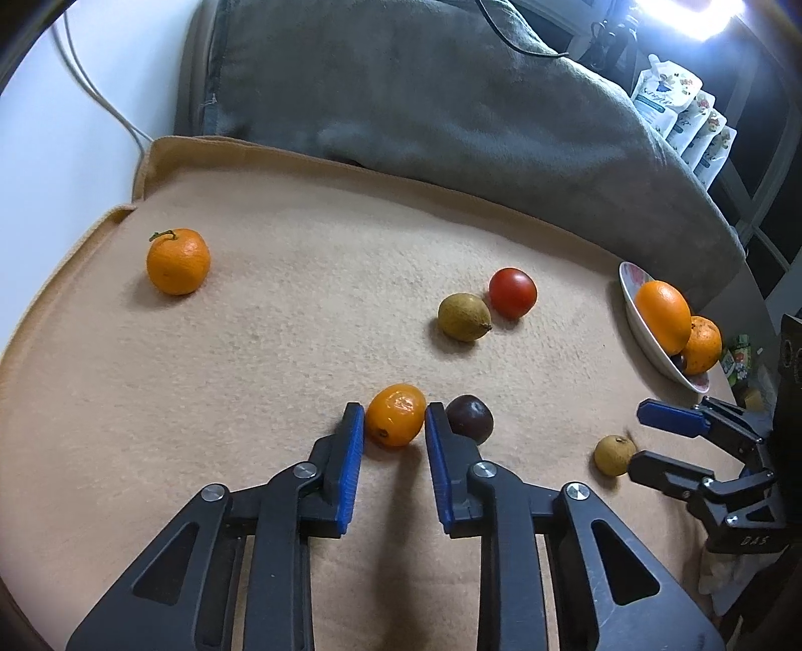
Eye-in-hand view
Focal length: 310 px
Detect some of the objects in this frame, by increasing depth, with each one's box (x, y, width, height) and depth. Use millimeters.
- orange fruit: [364, 384, 62, 63], 116 mm
- orange fruit: [146, 228, 65, 67], 122 mm
- dark purple grape: [446, 395, 48, 50], 126 mm
- olive green fruit: [593, 435, 44, 42], 130 mm
- olive green fruit: [438, 293, 54, 49], 157 mm
- red cherry tomato: [489, 268, 48, 52], 182 mm
- white bowl: [619, 262, 90, 132], 282 mm

